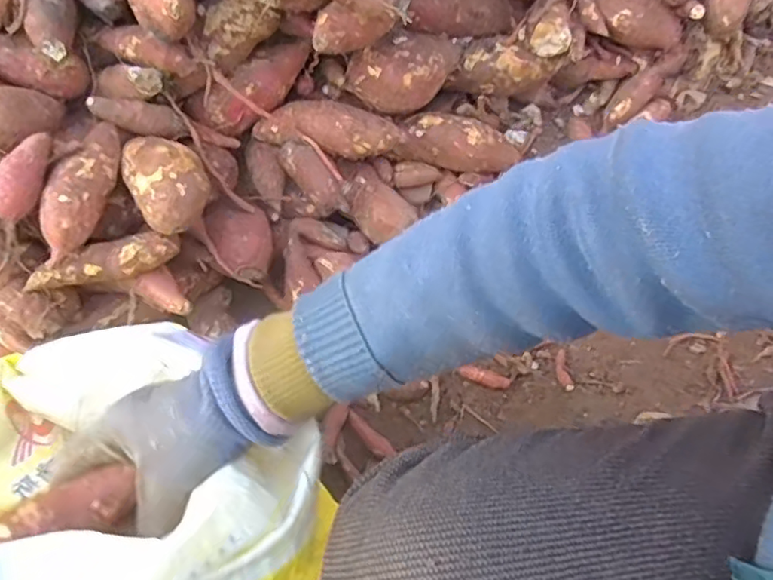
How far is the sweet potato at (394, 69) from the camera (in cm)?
66.3
